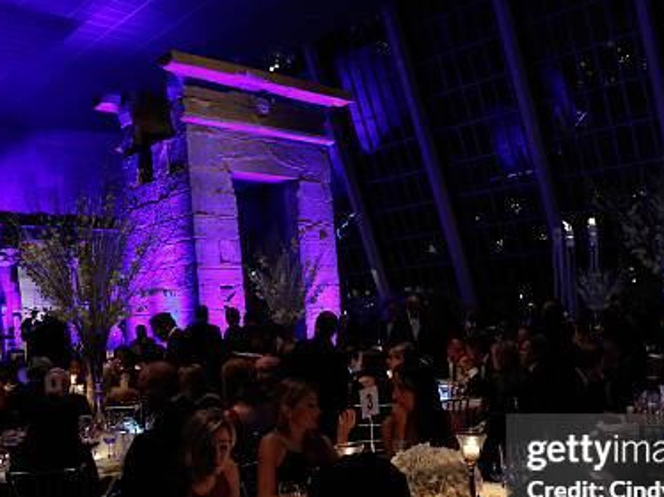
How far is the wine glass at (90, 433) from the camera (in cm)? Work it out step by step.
Opposite edges: (85, 414), (92, 448)
True size ≈ 26.4 cm
Size in pixels = √((92 - 85)² + (448 - 414)²) = 35 px
Focal length ≈ 740 px
Depth = focal length · true size / size in pixels = 740 · 26.4 / 35 = 558.2 cm
